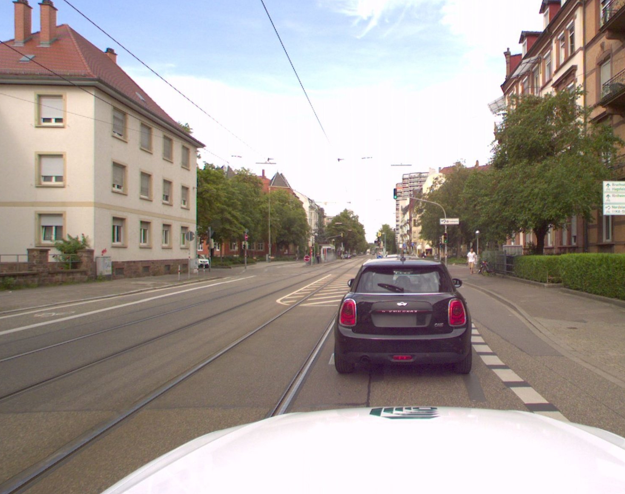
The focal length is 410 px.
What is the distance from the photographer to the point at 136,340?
8.10 m

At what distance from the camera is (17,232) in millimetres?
24458

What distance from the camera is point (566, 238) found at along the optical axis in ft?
74.3

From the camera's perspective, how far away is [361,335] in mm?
4766

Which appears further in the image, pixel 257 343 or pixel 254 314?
pixel 254 314

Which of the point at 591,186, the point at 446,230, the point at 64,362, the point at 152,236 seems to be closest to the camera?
the point at 64,362

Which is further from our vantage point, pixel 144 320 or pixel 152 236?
pixel 152 236

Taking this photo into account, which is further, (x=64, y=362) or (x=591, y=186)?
(x=591, y=186)

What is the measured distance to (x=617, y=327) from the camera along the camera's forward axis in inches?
276

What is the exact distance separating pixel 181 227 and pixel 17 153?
10.9 meters

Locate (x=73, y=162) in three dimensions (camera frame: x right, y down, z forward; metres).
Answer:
(-11.64, -4.23, 24.08)

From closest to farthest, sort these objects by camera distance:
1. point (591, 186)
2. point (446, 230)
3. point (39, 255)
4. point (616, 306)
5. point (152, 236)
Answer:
1. point (616, 306)
2. point (591, 186)
3. point (39, 255)
4. point (152, 236)
5. point (446, 230)

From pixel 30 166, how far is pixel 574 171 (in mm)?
26170

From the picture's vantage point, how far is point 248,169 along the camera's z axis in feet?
257

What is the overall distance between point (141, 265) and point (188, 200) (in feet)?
26.5

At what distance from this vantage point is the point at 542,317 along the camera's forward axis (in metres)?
8.52

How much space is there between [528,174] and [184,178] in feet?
84.3

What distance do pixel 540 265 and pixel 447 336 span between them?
1260cm

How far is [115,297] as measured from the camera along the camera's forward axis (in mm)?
17034

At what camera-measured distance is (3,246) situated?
80.9ft

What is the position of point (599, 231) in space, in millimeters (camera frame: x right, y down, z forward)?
(14864, -818, 18800)

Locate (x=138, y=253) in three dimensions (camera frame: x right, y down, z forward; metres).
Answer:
(-10.05, 0.40, 27.83)

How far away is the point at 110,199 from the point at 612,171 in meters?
26.3
